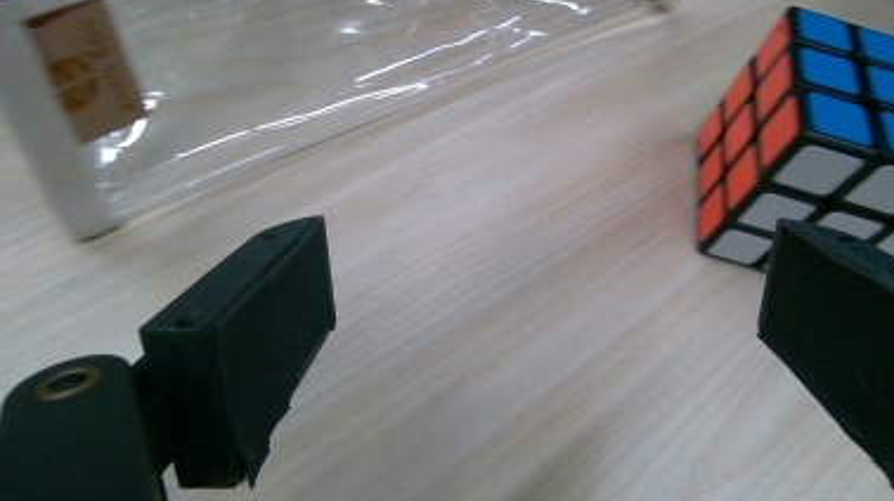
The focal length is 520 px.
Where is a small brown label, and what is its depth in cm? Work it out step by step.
Pixel: (86, 67)
Endpoints: (62, 7), (113, 132)
Span in the image = sqrt((113 - 62)^2 + (132 - 7)^2) = 135 px
Actual span ≈ 3.0 cm
Depth = focal length * actual span / span in the image = 520 * 3.0 / 135 = 11.6 cm
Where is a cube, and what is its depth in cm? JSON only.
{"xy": [847, 140], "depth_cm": 12.3}
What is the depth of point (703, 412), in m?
0.138
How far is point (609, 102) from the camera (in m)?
0.204
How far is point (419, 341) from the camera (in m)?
0.137
